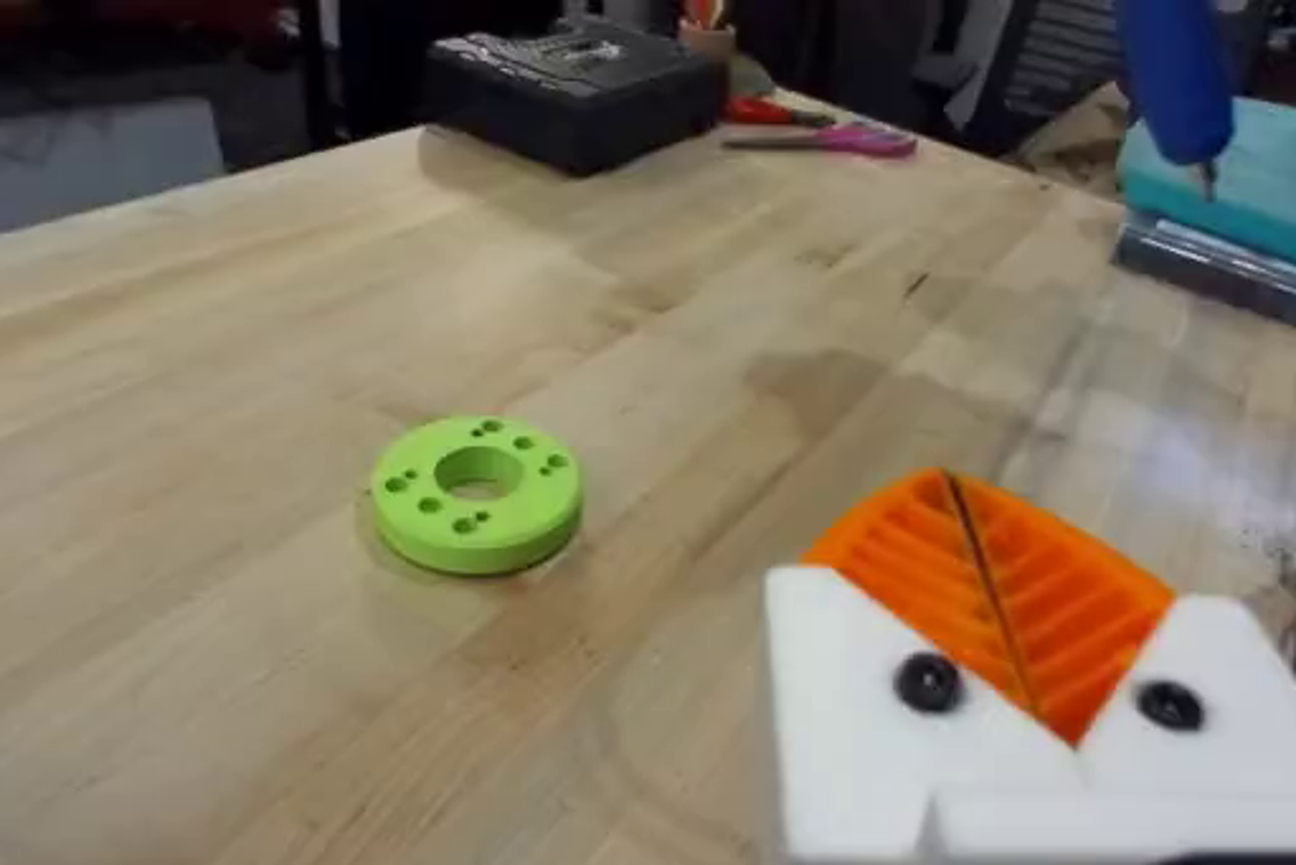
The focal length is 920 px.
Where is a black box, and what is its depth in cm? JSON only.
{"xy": [582, 97], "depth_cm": 69.3}
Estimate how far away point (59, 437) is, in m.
0.40
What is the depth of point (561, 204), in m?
0.68
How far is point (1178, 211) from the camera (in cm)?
76.0
